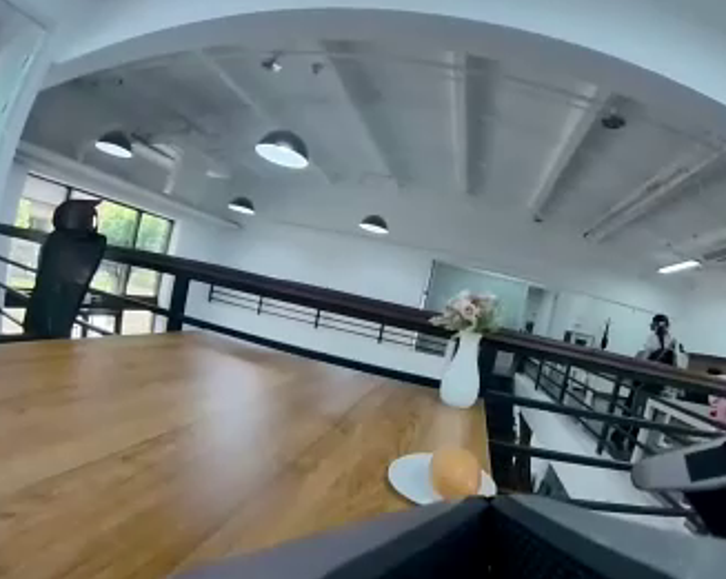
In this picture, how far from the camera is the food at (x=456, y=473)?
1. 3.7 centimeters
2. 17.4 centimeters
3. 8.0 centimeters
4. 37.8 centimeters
4
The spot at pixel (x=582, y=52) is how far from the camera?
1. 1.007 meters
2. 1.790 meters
1
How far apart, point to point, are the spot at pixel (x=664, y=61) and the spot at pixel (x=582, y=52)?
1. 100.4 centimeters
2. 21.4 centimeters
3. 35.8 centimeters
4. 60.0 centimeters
3
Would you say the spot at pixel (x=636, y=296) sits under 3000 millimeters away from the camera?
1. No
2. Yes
1
